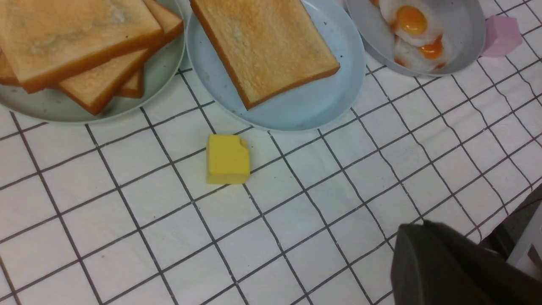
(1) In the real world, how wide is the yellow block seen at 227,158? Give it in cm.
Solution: about 3.6 centimetres
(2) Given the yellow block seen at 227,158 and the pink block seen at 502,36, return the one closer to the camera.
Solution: the yellow block
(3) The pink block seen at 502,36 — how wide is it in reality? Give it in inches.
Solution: about 1.6 inches
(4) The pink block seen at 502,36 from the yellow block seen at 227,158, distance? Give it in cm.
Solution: about 36.5 centimetres
